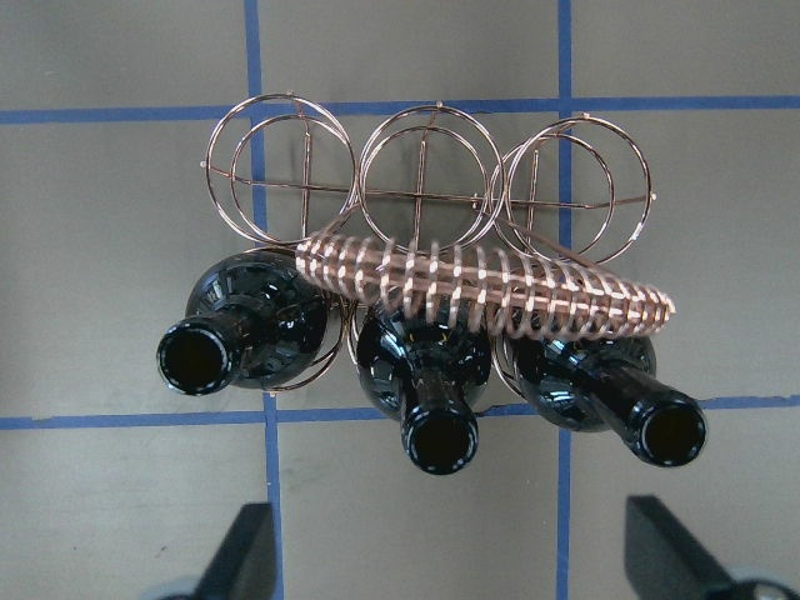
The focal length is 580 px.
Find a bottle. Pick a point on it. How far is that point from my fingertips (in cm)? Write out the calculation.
Where the fingertips would meet: at (446, 513), depth ≈ 16.0 cm
Bottle: at (251, 331), depth ≈ 23.3 cm
Forward = object depth - fingertip depth = 23.3 - 16.0 = 7.3 cm
Right of the fingertips ≈ -7.3 cm
Down from the fingertips ≈ -4.6 cm
Straight-line distance = √(forward² + right² + down²) = √(7.3² + (-7.3)² + (-4.6)²) = 11.3 cm
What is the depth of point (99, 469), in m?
0.47
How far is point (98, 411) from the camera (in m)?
0.46
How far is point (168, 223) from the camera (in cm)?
44.6
